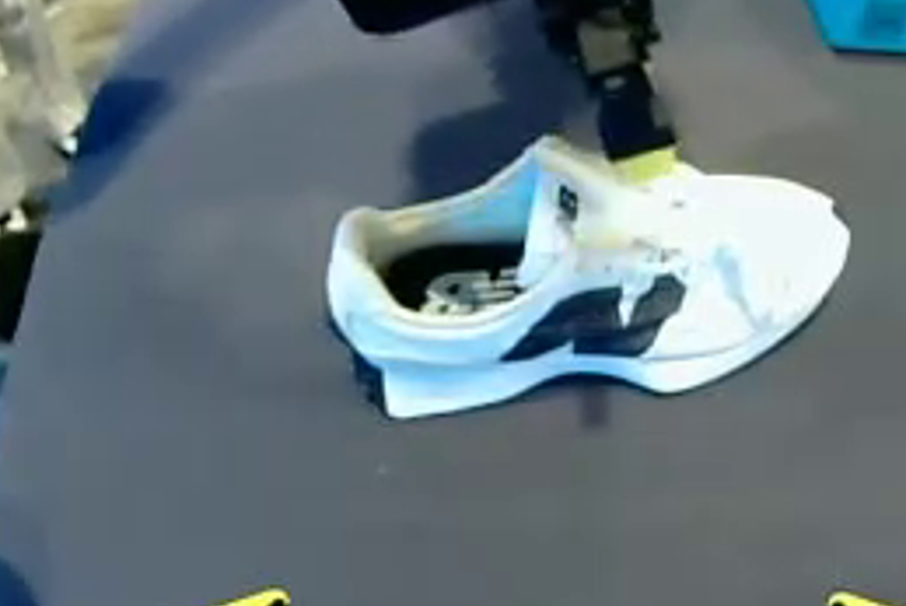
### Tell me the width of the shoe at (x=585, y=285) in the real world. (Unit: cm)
~12.6 centimeters

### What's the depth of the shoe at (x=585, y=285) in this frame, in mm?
~347 millimeters

